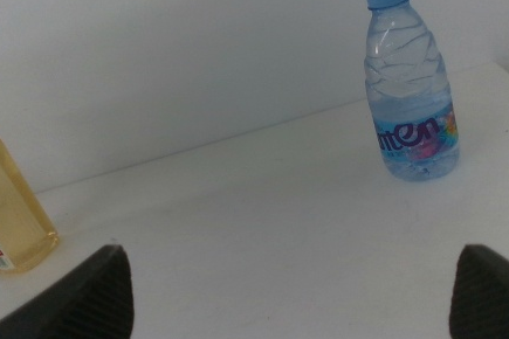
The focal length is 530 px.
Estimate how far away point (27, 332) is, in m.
0.080
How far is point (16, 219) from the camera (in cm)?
51.0
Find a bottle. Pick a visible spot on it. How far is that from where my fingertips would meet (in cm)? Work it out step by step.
Where the fingertips would meet: pixel (293, 283), depth ~ 11.9 cm
Bottle: pixel (408, 92), depth ~ 40.2 cm
Ahead = object depth - fingertip depth = 40.2 - 11.9 = 28.3 cm
Right of the fingertips ~ 10.3 cm
Down from the fingertips ~ -6.9 cm
Total distance = sqrt(ahead**2 + right**2 + down**2) = sqrt(28.3**2 + 10.3**2 + (-6.9)**2) = 30.9 cm
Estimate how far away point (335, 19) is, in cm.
58.5
